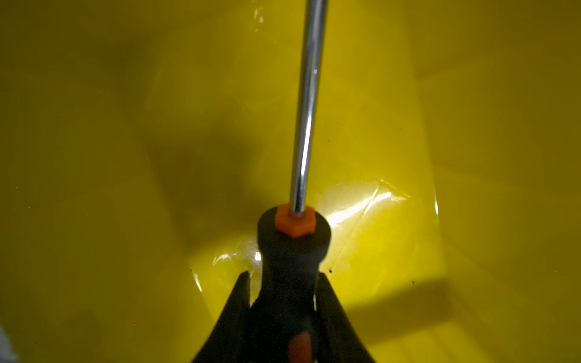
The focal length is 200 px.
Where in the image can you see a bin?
[94, 125]

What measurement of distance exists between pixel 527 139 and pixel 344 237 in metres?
0.09

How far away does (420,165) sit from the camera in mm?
119

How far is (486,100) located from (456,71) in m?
0.02

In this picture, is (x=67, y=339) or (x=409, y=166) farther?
(x=409, y=166)

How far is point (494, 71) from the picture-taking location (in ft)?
0.24

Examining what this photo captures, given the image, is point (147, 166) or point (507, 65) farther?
point (147, 166)

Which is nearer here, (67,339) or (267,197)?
(67,339)

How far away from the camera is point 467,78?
81mm

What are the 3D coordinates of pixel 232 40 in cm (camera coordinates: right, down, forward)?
(-2.9, -6.5, 10.6)

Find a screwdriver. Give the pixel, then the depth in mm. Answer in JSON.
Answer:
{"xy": [300, 175], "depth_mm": 59}

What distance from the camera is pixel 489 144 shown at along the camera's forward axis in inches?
3.21

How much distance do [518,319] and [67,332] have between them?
180 mm

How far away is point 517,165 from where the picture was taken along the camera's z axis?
75mm

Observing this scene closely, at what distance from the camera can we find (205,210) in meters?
0.12

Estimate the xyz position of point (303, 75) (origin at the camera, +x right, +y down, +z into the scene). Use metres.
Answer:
(0.004, -0.024, 0.052)

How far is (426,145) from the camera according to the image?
0.380 ft

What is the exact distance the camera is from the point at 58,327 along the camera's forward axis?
64mm

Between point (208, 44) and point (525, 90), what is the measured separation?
5.15 inches
